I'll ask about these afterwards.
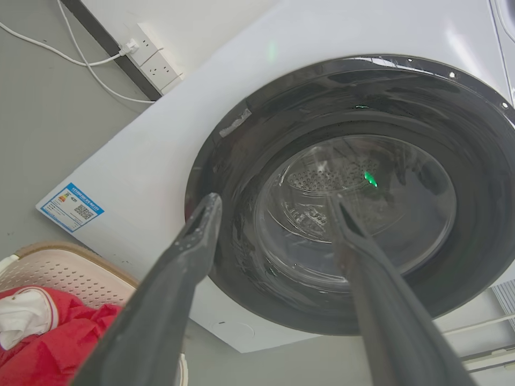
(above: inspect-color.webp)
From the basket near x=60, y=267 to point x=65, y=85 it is 55 centimeters.
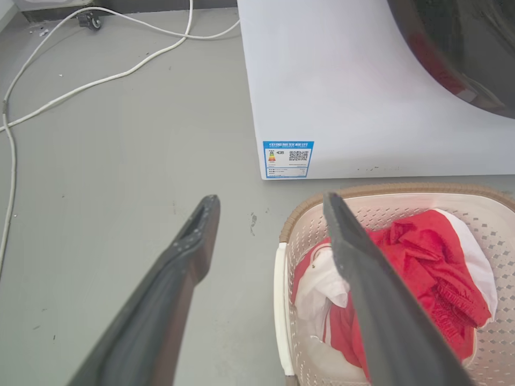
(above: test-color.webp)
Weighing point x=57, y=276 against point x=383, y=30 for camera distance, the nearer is point x=383, y=30.
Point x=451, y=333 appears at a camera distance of 31 centimeters.
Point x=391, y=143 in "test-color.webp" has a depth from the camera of 35 centimeters.
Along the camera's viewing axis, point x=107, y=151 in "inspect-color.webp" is 40 centimeters out.
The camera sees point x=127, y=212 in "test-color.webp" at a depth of 51 centimeters.
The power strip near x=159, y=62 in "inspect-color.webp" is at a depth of 92 centimeters.
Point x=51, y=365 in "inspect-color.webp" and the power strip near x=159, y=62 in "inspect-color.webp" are 88 centimeters apart.
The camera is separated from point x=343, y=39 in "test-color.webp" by 21 centimeters.
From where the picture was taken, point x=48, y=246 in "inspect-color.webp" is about 38 centimeters away.
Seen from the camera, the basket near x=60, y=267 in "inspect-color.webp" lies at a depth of 42 centimeters.
